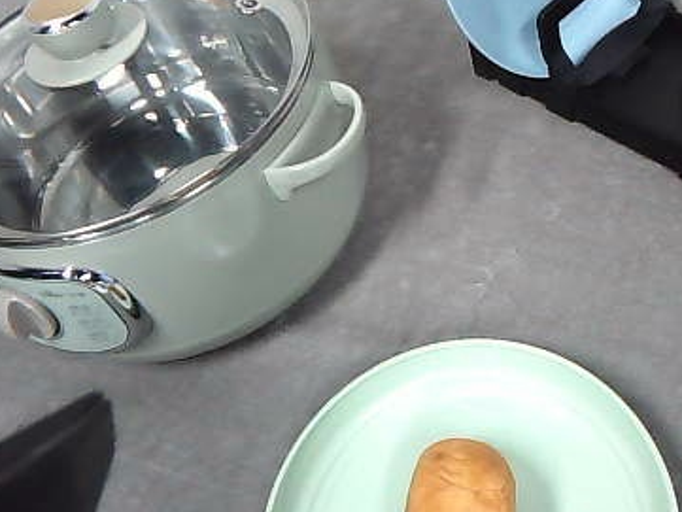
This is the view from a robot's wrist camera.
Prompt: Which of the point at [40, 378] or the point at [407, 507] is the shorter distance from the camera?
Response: The point at [407, 507]

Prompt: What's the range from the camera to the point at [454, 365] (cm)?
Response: Around 46.9 cm

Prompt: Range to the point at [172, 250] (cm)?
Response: Around 45.4 cm

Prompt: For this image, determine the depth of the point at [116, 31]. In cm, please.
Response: Around 48.4 cm

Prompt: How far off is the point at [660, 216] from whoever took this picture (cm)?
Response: Around 51.0 cm

